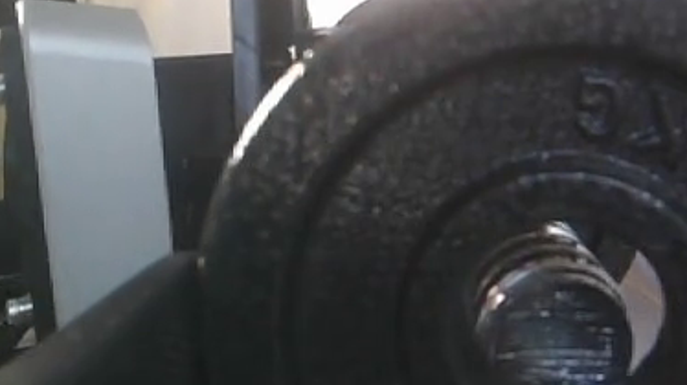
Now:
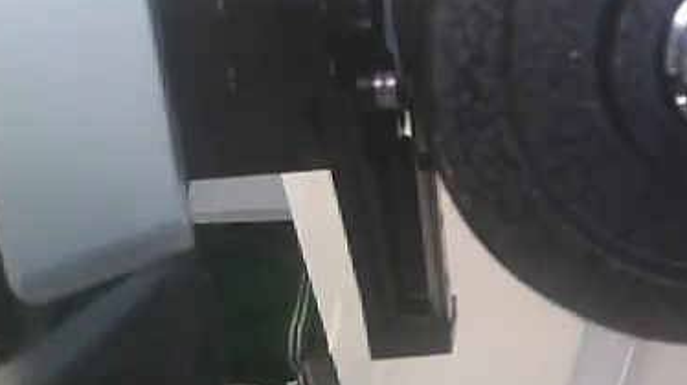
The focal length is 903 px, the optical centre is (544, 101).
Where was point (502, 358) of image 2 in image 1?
out of view
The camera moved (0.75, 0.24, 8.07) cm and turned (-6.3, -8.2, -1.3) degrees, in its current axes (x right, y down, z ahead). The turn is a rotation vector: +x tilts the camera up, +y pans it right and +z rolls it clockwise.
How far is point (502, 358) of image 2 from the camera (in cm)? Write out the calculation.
Same point in image 1: out of view, so can't triangulate
Depth by eye ≈ 35.5 cm
